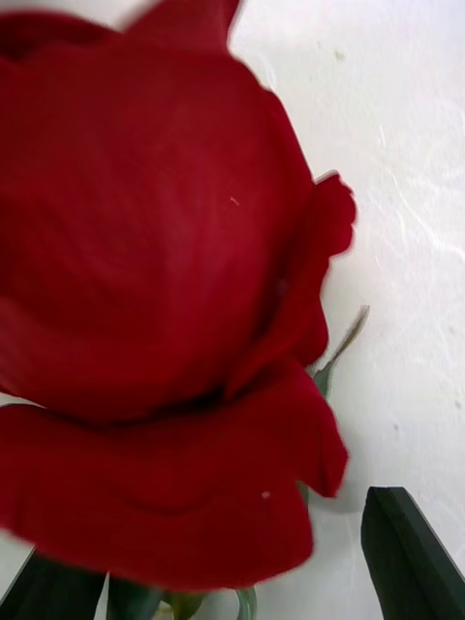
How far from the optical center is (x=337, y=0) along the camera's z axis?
0.158 m
